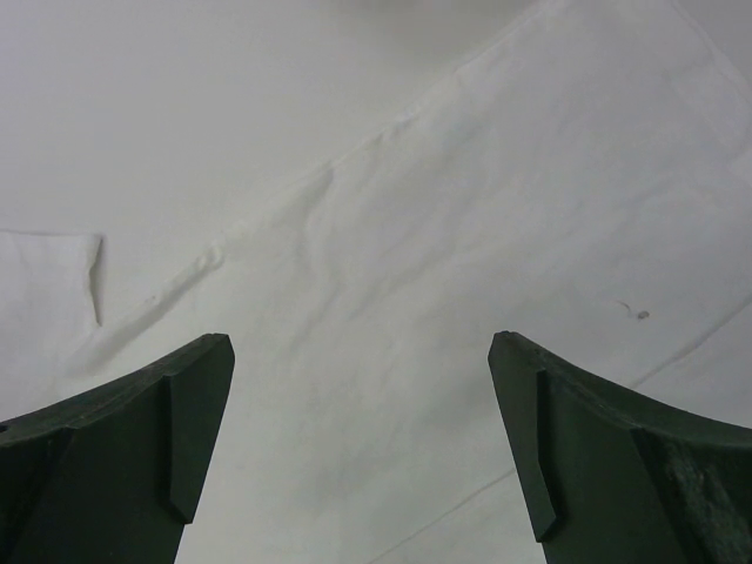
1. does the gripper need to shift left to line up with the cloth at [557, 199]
no
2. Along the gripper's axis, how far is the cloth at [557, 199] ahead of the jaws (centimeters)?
11.1cm
